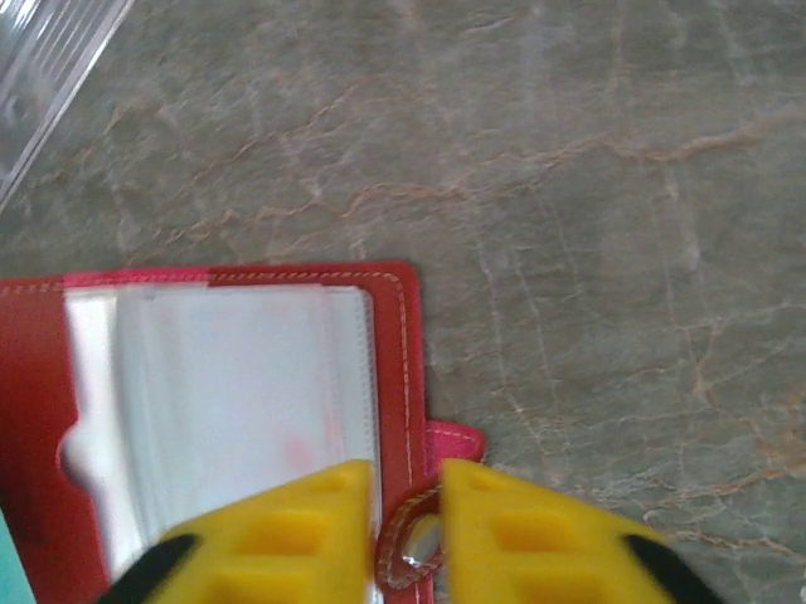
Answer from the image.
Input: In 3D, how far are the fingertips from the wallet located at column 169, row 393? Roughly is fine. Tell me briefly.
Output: Distance is 77 mm.
